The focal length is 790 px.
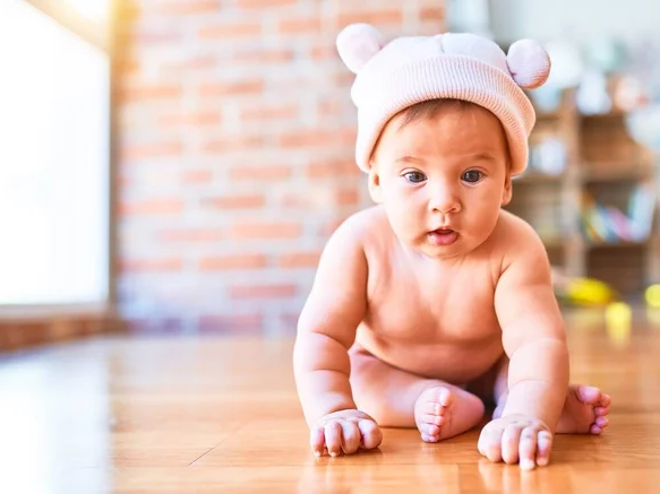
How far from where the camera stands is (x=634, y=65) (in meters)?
6.22

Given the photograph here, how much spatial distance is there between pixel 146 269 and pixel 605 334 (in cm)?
161

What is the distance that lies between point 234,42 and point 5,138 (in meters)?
1.05

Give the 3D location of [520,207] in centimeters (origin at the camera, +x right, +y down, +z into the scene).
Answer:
(146, -30, 604)

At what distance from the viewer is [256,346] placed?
220 cm

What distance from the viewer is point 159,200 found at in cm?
290

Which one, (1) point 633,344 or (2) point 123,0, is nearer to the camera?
(1) point 633,344

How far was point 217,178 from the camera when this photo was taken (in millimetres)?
2855

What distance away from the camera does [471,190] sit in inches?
33.3

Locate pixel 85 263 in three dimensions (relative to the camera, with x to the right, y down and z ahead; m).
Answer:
(-0.84, 0.06, 2.72)

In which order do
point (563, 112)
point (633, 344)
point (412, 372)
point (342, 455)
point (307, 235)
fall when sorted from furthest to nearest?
point (563, 112) → point (307, 235) → point (633, 344) → point (412, 372) → point (342, 455)

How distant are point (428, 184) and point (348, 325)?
20 centimetres

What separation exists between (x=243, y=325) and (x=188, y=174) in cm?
59

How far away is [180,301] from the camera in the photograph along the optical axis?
9.44ft

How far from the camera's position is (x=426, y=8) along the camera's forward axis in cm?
271

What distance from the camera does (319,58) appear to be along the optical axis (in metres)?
2.80

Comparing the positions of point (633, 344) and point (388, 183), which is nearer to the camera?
point (388, 183)

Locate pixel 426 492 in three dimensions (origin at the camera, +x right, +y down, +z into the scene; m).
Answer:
(0.08, 0.20, 0.65)

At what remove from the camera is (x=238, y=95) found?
2.85m

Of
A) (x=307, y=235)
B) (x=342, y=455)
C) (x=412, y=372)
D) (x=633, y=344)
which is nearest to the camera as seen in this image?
(x=342, y=455)

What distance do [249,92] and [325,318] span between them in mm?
2047

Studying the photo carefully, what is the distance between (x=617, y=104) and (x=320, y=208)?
157 inches

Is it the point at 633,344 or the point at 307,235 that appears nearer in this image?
the point at 633,344
